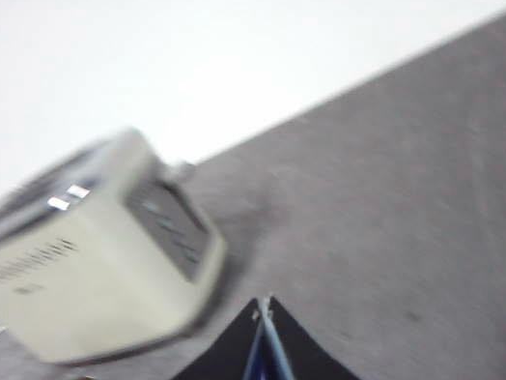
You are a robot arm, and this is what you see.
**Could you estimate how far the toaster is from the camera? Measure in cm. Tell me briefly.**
It's about 37 centimetres away.

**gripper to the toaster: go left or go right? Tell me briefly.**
For the toaster, it's left.

